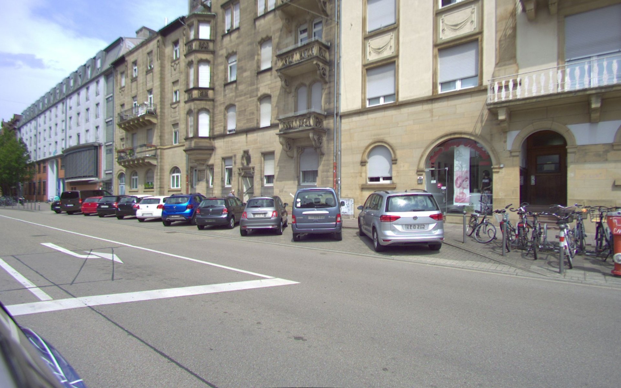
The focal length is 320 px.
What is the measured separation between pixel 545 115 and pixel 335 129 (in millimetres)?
8962

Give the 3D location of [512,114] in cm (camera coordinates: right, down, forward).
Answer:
(777, -284, 1209)

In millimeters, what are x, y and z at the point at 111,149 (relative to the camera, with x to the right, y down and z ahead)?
(-22876, -5006, 38044)

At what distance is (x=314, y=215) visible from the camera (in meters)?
10.5

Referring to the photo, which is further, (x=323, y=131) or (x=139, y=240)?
(x=323, y=131)

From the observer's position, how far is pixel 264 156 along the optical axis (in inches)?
824

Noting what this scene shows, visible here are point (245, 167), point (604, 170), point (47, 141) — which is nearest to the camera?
point (604, 170)

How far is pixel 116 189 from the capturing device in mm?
35919

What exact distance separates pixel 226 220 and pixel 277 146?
7257 millimetres

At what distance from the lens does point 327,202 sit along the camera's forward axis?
11.0m

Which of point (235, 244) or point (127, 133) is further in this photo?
point (127, 133)

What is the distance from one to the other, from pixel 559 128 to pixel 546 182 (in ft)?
11.0

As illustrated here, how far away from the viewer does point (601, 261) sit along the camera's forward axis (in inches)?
284

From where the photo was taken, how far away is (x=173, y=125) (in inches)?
1107

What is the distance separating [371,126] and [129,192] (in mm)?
27068

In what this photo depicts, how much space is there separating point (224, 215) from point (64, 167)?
47916 mm

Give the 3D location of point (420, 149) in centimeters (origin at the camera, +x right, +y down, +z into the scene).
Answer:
(510, -188, 1428)

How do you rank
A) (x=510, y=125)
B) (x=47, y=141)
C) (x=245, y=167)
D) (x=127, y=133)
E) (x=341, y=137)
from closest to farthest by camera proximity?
(x=510, y=125)
(x=341, y=137)
(x=245, y=167)
(x=127, y=133)
(x=47, y=141)

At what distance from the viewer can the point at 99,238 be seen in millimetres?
11979

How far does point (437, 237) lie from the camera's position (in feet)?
26.4

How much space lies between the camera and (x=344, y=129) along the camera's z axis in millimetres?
16773

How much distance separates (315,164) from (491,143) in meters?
8.84

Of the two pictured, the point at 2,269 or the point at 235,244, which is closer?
the point at 2,269
